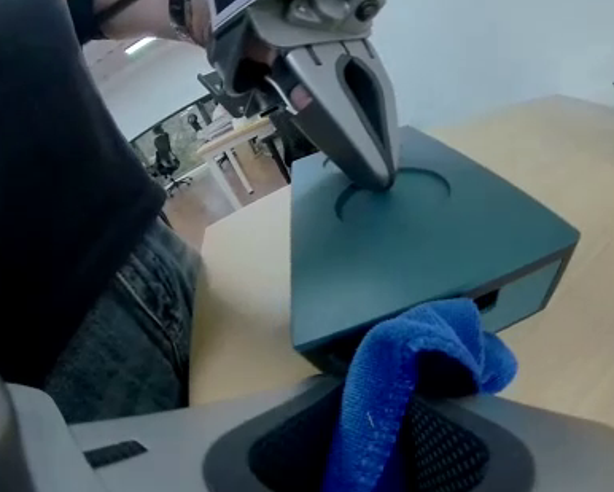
Tell me the distance from the viewpoint to the point at (303, 408). (Unit: centimeters) Leave out the unit.
7.2
Which one is more in the foreground, the point at (506, 69) or the point at (178, 107)?
point at (506, 69)
The point at (287, 316): less than 40cm from camera?
Yes
Does the point at (169, 336) sit beyond the 9.1cm mark from the camera?
Yes
Can you tell me which is farther away, the point at (295, 96) or the point at (503, 58)?
point at (503, 58)
